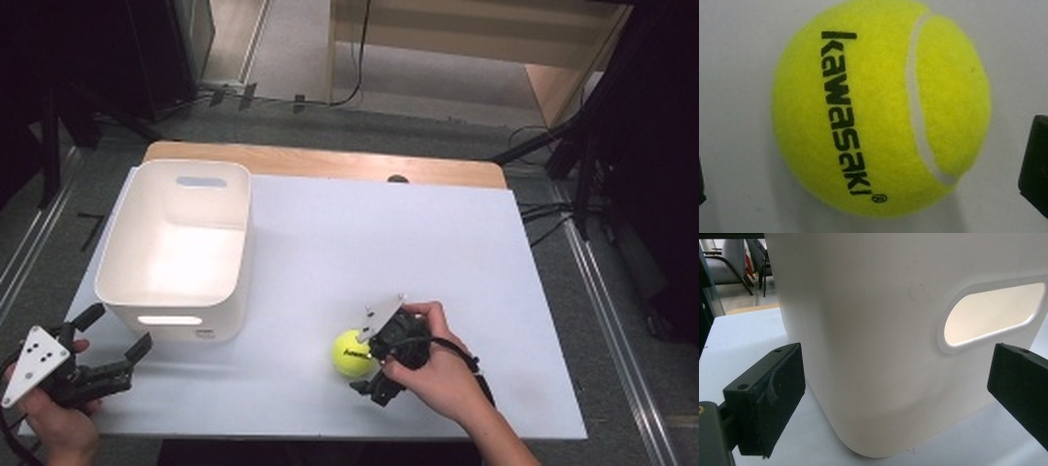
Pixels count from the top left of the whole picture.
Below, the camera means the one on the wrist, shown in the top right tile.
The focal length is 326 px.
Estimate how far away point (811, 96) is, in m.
0.08
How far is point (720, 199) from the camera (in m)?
0.13
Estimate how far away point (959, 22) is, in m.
0.15
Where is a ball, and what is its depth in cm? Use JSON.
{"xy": [880, 105], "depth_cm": 7.5}
